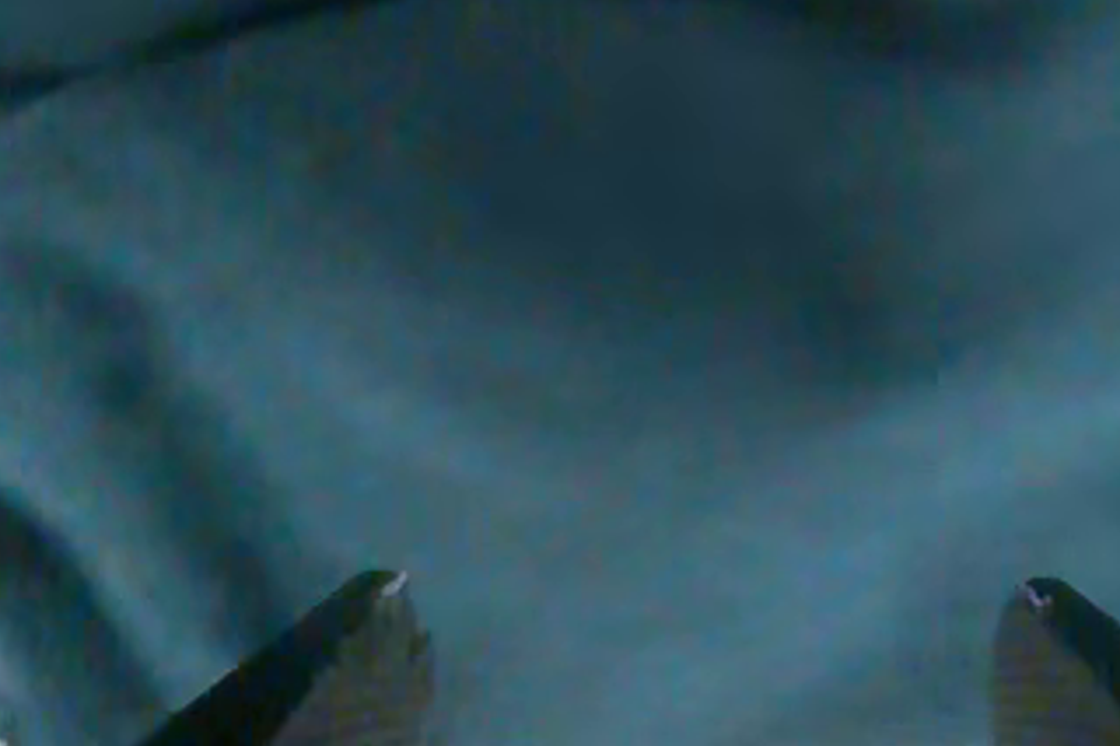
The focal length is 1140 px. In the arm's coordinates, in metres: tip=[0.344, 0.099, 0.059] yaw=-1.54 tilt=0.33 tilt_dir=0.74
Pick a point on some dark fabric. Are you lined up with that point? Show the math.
Dark fabric: pixel (575, 190)
Going straight down, the gripper lands at: (798, 412)
Gap right in the image ≈ -0.029 m
Gap up in the image ≈ 0.029 m
Image right, in the arm's axes = (cos(yaw), sin(yaw)) = (cos(-1.54), sin(-1.54)) = (0.031, -1.000)
Image up, in the arm's axes = (-sin(yaw), cos(yaw)) = (1.000, 0.031)
Move = gap right × image right + gap up × image up = -0.029 × (0.031, -1.000) + 0.029 × (1.000, 0.031) = (0.028, 0.030) m
Target = tip + move = (0.344, 0.099) + (0.028, 0.030) = (0.372, 0.129) m
Distance to move = √(0.028² + 0.030²) = 0.041 m
Lined up (within 0.02 m)? 0.041 ≥ 0.02, so no
